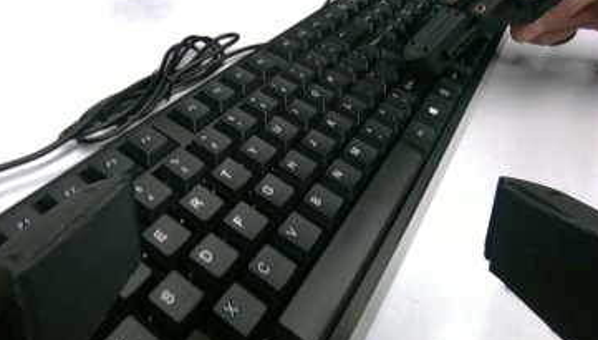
So how far away from us is the keyboard @ [277, 131] in this picture? Use centimeters. Digits only.
Answer:
17.6
Is point [371, 78] nearer the camera than point [244, 206], or is it the reverse?
Answer:
point [244, 206]
Roughly how far is the keyboard @ [277, 131] from point [371, 78] in the actual scene? Use centimeters. Digits only.
Answer:
8.1
Distance of point [418, 334] from the lens? Use centimeters. Digits only.
Answer:
14.2
Find out if point [530, 329] is farther than 30 cm from the camera
Answer:
no
how far away is point [516, 254] from the camera in this shot
Use centimeters. Digits only.
Answer:
7.6
